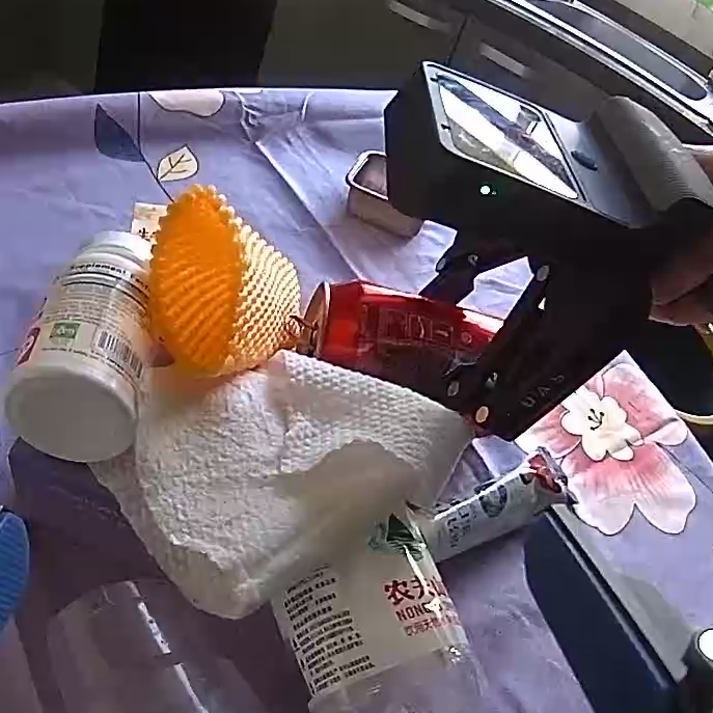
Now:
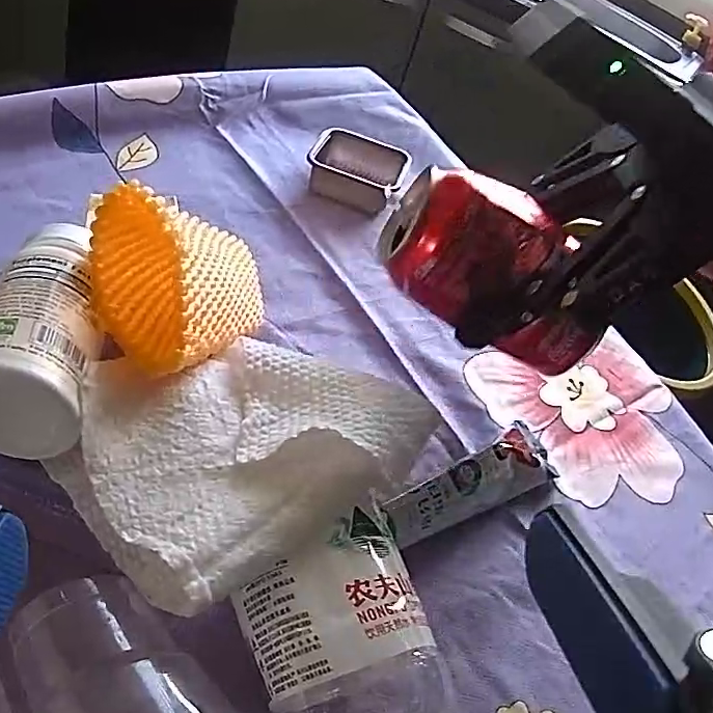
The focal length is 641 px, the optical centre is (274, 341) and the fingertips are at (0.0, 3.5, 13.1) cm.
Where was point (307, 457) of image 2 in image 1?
[348, 468]
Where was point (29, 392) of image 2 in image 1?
[90, 396]
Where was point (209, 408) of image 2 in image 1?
[253, 419]
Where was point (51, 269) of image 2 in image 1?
[111, 276]
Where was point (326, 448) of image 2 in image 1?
[367, 461]
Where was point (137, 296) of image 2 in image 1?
[194, 306]
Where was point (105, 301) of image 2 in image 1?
[162, 309]
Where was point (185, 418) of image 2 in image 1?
[231, 428]
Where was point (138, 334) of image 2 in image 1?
[190, 343]
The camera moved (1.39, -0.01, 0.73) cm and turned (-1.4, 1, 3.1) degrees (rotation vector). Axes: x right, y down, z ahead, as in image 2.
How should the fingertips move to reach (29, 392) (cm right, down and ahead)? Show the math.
In image 1: (90, 396)
Lens distortion: too large to triangulate
Estimated depth ≈ 18.4 cm
Right of the camera ≈ -7.4 cm
Down from the camera ≈ 1.6 cm
From the fingertips = (right, down, depth) - fingertips = (-7.4, 1.6, 18.4) - (0.0, 3.5, 13.1) = (-7.4, -1.9, 5.3) cm
Between the fingers? no
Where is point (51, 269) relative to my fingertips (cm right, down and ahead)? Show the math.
In image 1: (111, 276)
Lens distortion: too large to triangulate
Estimated depth ≈ 21.2 cm
Right of the camera ≈ -7.7 cm
Down from the camera ≈ -2.5 cm
From the fingertips = (right, down, depth) - fingertips = (-7.7, -2.5, 21.2) - (0.0, 3.5, 13.1) = (-7.7, -6.0, 8.1) cm
Between the fingers? no
